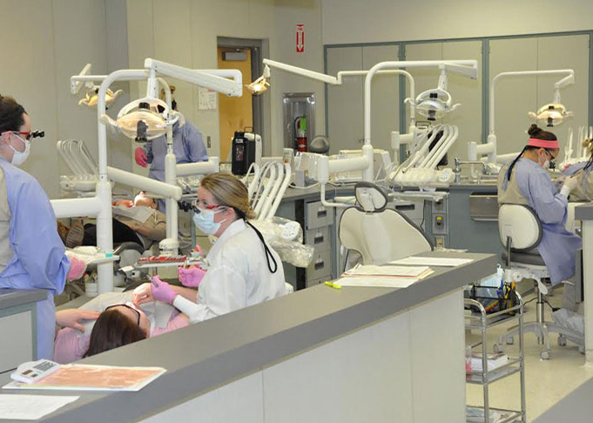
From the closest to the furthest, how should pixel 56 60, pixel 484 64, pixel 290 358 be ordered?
1. pixel 290 358
2. pixel 56 60
3. pixel 484 64

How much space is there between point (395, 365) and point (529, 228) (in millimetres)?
2672

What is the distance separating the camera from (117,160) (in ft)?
30.2

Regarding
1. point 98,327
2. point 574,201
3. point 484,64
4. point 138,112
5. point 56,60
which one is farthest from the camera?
point 484,64

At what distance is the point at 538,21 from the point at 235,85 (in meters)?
7.09

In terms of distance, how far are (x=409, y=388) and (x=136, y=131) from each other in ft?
5.06

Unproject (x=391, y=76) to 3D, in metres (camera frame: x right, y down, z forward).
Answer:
(1.14, -1.63, 10.83)

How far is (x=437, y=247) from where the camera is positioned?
6.95 m

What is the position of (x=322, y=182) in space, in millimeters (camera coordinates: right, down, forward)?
(152, -167, 5227)

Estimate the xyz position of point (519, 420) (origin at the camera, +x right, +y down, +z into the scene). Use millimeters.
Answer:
(1039, 974, 4188)

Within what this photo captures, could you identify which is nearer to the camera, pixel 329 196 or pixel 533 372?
pixel 533 372

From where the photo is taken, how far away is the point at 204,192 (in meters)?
3.62

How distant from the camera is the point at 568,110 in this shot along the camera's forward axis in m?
10.0

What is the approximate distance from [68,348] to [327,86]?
8.15 metres

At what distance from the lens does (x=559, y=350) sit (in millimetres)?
5562

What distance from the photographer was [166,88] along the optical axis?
583 cm

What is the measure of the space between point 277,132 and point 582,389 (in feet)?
31.2

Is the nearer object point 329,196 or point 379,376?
point 379,376

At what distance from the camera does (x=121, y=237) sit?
6.05 metres

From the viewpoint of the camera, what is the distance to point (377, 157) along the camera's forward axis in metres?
7.36

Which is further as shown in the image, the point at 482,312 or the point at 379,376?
the point at 482,312

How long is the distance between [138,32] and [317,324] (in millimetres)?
7033

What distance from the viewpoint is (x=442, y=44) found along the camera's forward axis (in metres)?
10.7
